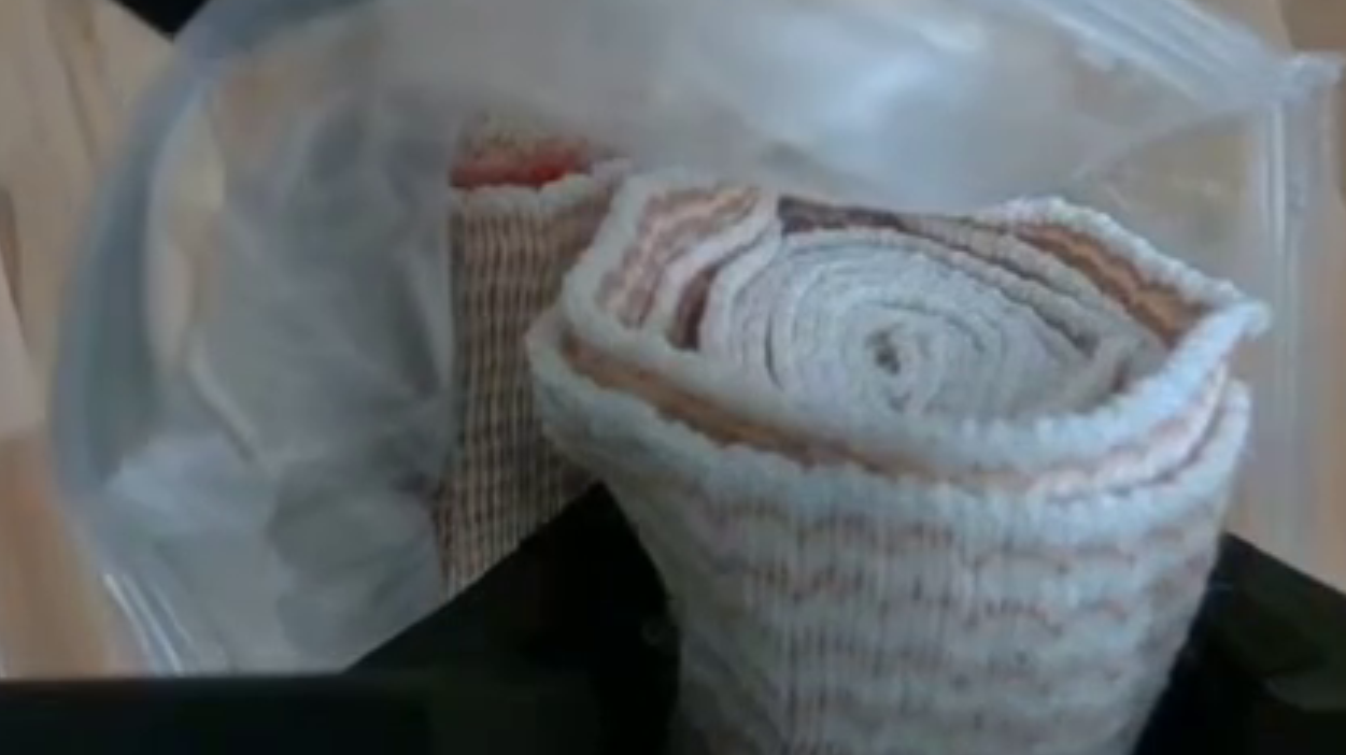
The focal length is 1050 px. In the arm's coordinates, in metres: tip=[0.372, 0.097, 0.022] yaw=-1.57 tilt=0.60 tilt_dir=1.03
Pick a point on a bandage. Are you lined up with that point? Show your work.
Bandage: pixel (905, 501)
Going straight down, the gripper lands at: (954, 413)
Offset right in the image: about 0.024 m (measured in the arm's xy plane; from this camera angle, the point appears left of the landing spot)
Offset up in the image: about 0.010 m (measured in the arm's xy plane; from this camera angle, the point appears below the landing spot)
Image right, in the arm's axes = (cos(yaw), sin(yaw)) = (cos(-1.57), sin(-1.57)) = (0.001, -1.000)
Image up, in the arm's axes = (-sin(yaw), cos(yaw)) = (1.000, 0.001)
Move = offset right * image right + offset up * image up = 0.024 * (0.001, -1.000) + 0.010 * (1.000, 0.001) = (0.010, -0.024) m
New position = tip + move = (0.372, 0.097) + (0.010, -0.024) = (0.382, 0.073) m
Length of the move = sqrt(0.010^2 + (-0.024)^2) = 0.026 m
Lined up (within 0.02 m)? 0.026 >= 0.02, so no
